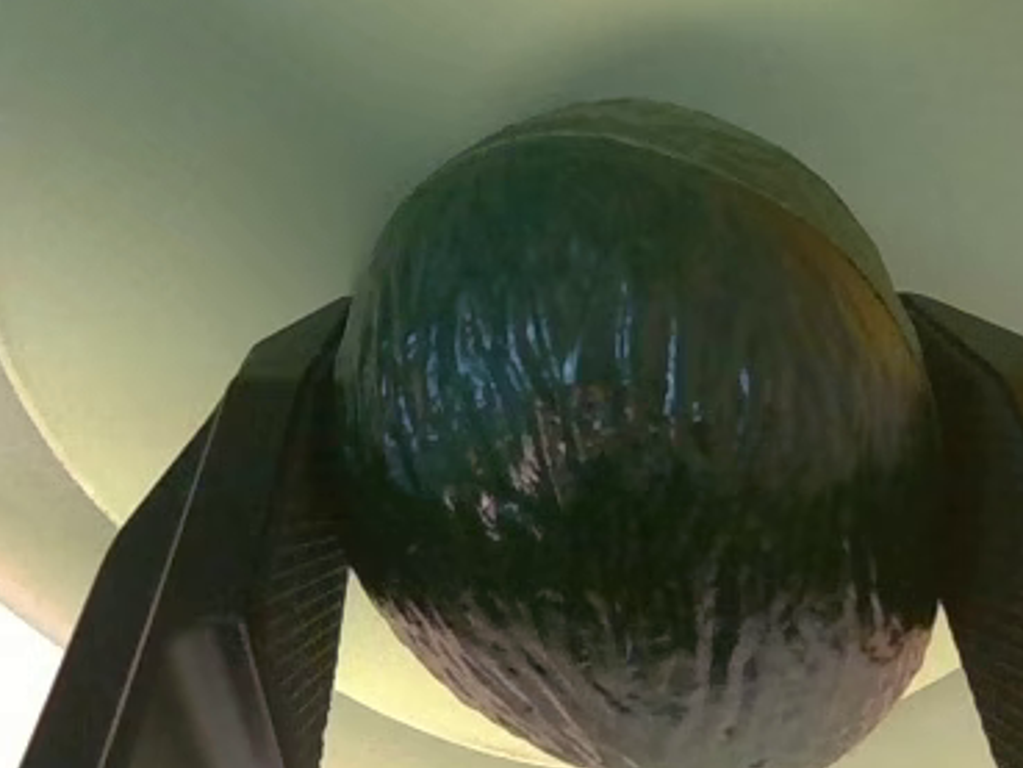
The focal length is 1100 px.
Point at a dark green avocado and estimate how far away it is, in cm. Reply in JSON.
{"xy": [644, 497], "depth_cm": 8.9}
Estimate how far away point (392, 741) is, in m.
0.154
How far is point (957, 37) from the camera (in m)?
0.135
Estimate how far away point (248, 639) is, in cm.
8.0
